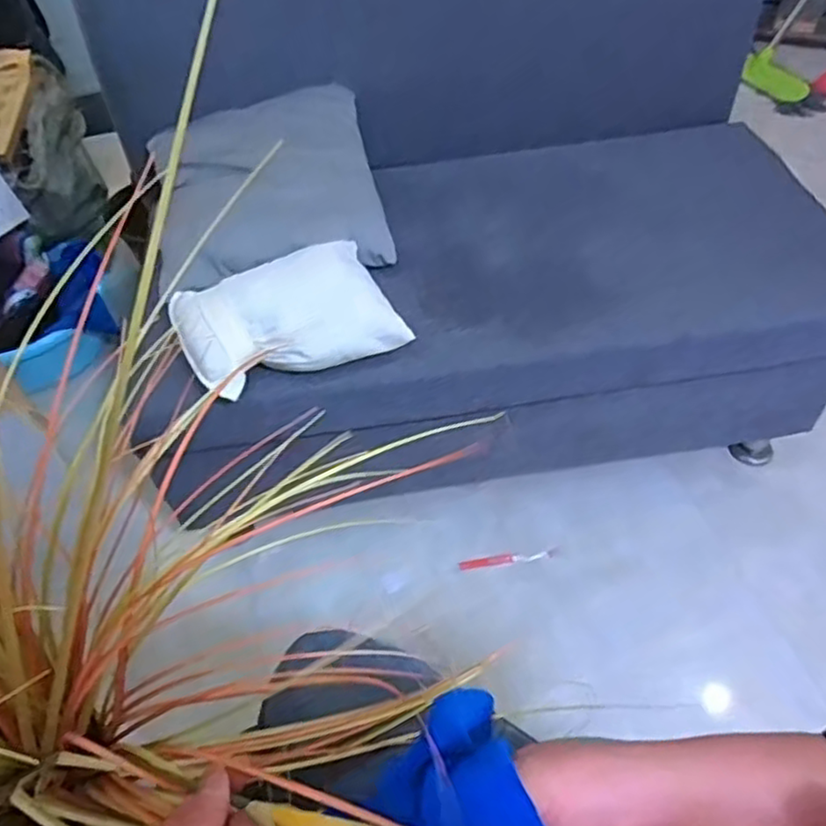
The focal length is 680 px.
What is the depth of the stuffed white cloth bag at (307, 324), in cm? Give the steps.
Edge pixels: (180, 347), (381, 291)
Actual size: about 27.5 cm
Size in the image = sqrt((381 - 180)^2 + (347 - 291)^2) = 209 px
Distance from the camera = focal length * actual size / size in the image = 680 * 27.5 / 209 = 89.5 cm
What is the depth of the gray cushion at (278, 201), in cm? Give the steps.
Edge pixels: (160, 245), (394, 244)
Actual size: about 35.5 cm
Size in the image = sqrt((394 - 160)^2 + (245 - 244)^2) = 234 px
Distance from the camera = focal length * actual size / size in the image = 680 * 35.5 / 234 = 103.2 cm
